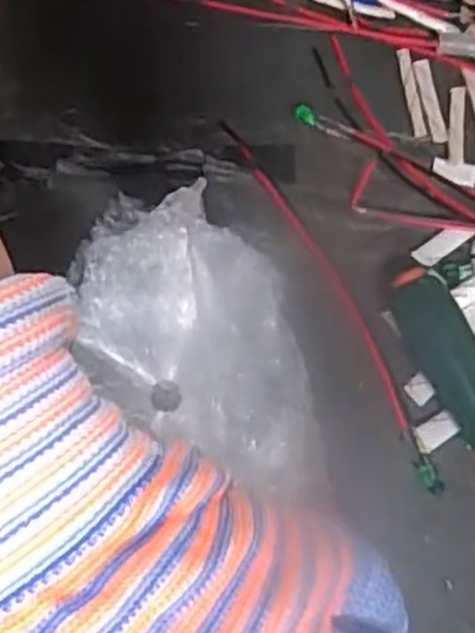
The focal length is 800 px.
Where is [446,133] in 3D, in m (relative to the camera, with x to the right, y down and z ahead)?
(0.067, -0.059, 0.261)

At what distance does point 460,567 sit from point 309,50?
16.7 cm

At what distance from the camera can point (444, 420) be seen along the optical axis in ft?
0.75

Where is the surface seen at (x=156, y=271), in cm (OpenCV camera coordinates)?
(-1.9, -1.1, 19.0)

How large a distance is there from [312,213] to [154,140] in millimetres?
55

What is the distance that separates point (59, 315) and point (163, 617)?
61 mm

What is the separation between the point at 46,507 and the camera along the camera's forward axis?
14.5 cm

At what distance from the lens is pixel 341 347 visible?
230 mm

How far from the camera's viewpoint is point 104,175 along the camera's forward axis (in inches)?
9.71

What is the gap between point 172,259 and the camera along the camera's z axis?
0.617ft

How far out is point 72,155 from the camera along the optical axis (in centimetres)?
24.7

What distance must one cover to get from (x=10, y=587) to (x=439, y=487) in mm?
125

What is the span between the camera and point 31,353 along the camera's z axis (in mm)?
153

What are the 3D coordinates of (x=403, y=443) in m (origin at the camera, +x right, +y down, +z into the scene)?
(0.046, 0.035, 0.228)

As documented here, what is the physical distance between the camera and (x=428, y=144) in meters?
0.26

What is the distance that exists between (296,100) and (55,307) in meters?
0.14

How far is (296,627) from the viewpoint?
6.19 inches

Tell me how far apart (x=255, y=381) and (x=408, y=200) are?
8.8cm
